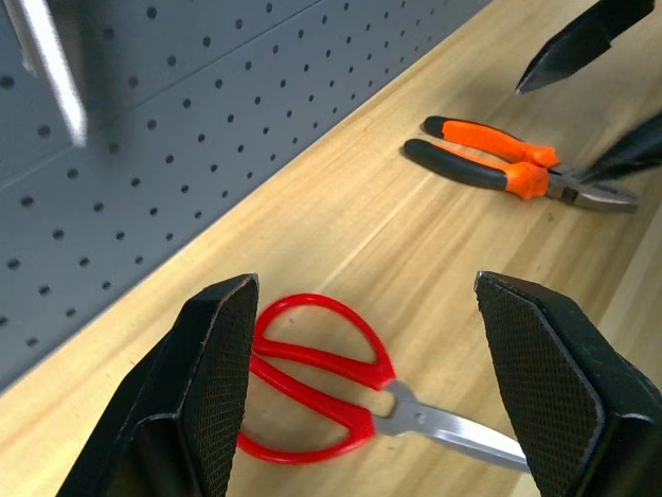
**Question:** Can you tell if the spot at pixel (445, 71) is closer to the camera than the scissors at (318, 376)? Yes or no?
**Answer:** No.

**Question:** How far into the scene is the spot at pixel (300, 410), counting from the camera?
**Answer:** 21.2 centimetres.

**Question:** Based on this photo, what's the distance between the spot at pixel (486, 277) and the scissors at (318, 376)?
**Answer:** 14.1 centimetres.

**Question:** Quick check: how far is the spot at pixel (445, 71) from the spot at pixel (244, 235)?
**Answer:** 25.7 centimetres.

**Question:** Can you tell how far the spot at pixel (131, 192) is from the camera?
**Answer:** 23.6 centimetres.

